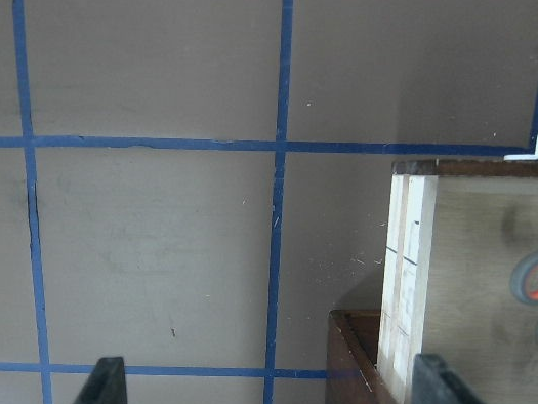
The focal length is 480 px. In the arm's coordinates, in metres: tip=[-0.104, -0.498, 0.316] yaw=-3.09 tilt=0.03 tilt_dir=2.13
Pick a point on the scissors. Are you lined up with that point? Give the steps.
Scissors: at (535, 260)
Going straight down, the gripper lands at: (249, 209)
Error right in the picture: about 0.203 m
Error up in the picture: about -0.021 m
Picture right, in the arm's axes = (cos(yaw), sin(yaw)) = (cos(-3.09), sin(-3.09)) = (-0.999, -0.052)
Picture up, in the arm's axes = (-sin(yaw), cos(yaw)) = (0.052, -0.999)
Move = error right * picture right + error up * picture up = 0.203 * (-0.999, -0.052) + (-0.021) * (0.052, -0.999) = (-0.204, 0.010) m
Goal = tip + move = (-0.104, -0.498) + (-0.204, 0.010) = (-0.308, -0.488) m
Distance to move = sqrt((-0.204)^2 + 0.010^2) = 0.204 m
Lined up (within 0.02 m)? 0.204 >= 0.02, so no
